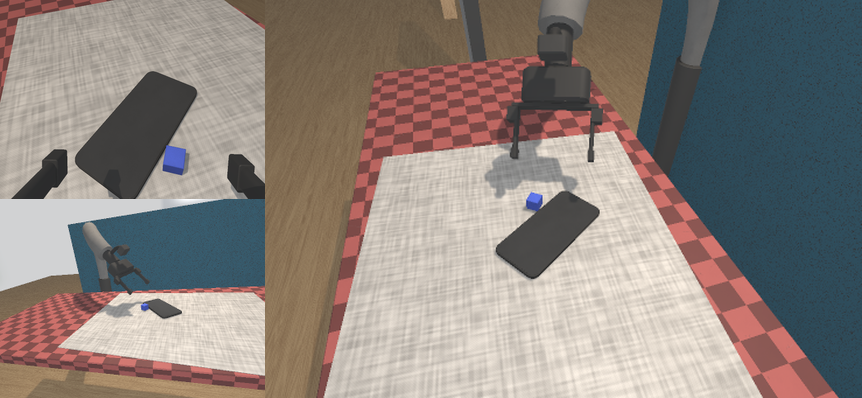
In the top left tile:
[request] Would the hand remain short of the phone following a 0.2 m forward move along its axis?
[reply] No.
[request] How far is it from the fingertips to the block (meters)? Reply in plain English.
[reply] The straight-line distance between the gripper tips and the block is 0.065 m.
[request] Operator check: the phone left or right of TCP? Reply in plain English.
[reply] To center on the phone, the arm must translate left.
